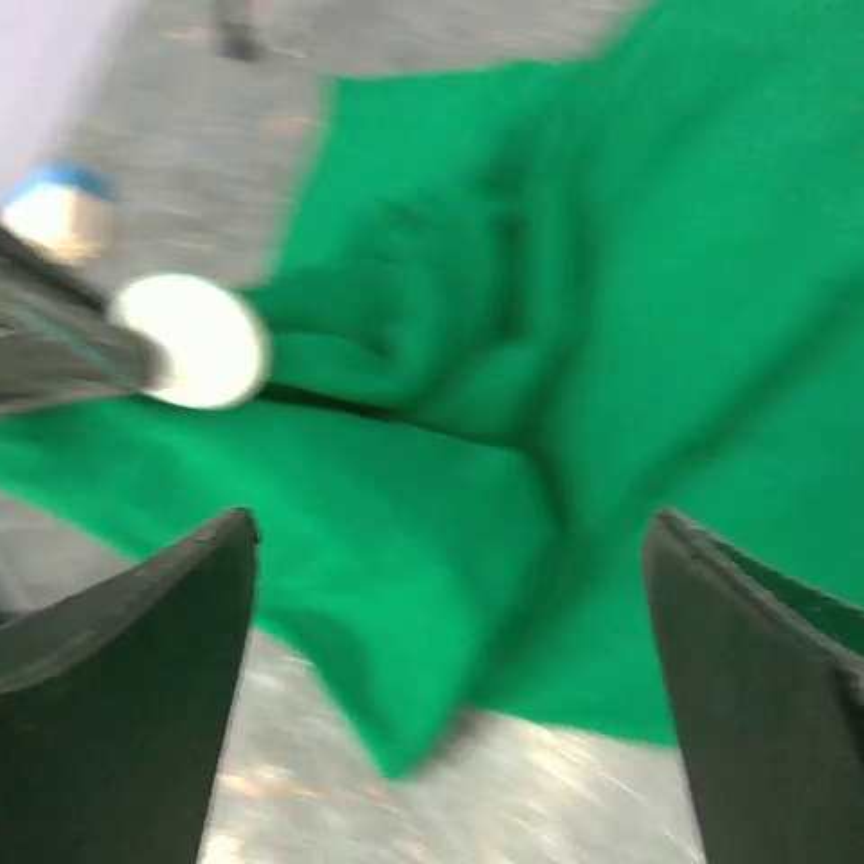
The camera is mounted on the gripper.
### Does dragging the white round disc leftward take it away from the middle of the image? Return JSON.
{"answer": "yes"}

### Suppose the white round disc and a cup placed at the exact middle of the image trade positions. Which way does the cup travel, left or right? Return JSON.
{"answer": "left"}

